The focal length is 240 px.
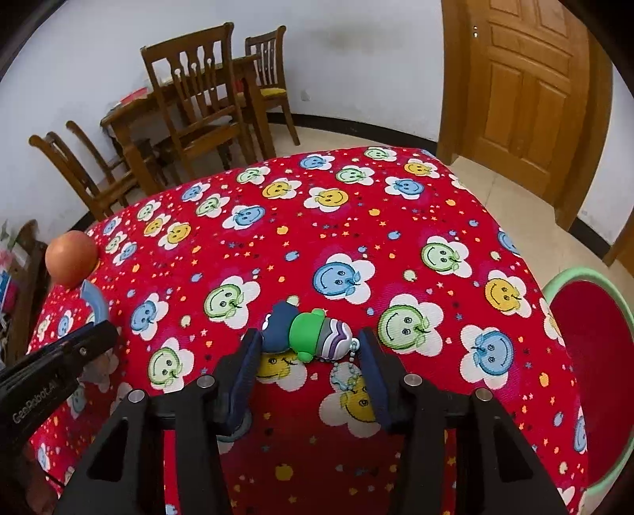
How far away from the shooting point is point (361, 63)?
1.129 metres

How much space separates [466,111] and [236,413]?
5.772ft

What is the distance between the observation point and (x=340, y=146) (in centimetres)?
151.6

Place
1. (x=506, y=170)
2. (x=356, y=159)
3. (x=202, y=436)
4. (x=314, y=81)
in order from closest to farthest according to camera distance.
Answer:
(x=202, y=436), (x=356, y=159), (x=506, y=170), (x=314, y=81)

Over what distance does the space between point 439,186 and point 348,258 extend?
0.423 feet

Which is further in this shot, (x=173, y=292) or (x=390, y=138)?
(x=390, y=138)

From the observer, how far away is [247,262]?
169 millimetres

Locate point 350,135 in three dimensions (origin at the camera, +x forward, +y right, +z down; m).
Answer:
(1.634, 0.297, -1.023)

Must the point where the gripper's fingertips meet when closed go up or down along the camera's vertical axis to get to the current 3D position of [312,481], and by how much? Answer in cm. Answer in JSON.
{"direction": "down", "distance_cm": 5.8}

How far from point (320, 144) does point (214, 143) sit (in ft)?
2.848

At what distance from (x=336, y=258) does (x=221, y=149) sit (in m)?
1.615

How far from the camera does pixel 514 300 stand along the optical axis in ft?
0.383

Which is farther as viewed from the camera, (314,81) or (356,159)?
(314,81)

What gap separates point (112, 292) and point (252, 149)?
1205mm

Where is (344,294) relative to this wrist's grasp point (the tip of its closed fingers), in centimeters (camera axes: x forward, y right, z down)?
(1.3, 1.8, -2.3)

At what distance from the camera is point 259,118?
3.734 feet

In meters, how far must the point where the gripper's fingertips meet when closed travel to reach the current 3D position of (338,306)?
0.023

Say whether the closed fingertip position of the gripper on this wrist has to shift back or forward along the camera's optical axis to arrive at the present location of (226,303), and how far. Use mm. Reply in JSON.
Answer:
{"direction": "forward", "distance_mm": 19}

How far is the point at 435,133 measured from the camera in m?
1.187

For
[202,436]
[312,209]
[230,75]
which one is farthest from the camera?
[230,75]

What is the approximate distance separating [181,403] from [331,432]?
69mm

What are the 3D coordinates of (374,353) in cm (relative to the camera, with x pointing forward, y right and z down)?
(9.5, 2.6, 3.4)

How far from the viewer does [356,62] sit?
3.760 ft

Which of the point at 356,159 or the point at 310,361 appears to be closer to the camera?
the point at 310,361

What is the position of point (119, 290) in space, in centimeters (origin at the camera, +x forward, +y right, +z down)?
(17.3, -17.5, 1.8)

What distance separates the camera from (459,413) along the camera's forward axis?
0.060 meters

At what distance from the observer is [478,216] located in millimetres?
169
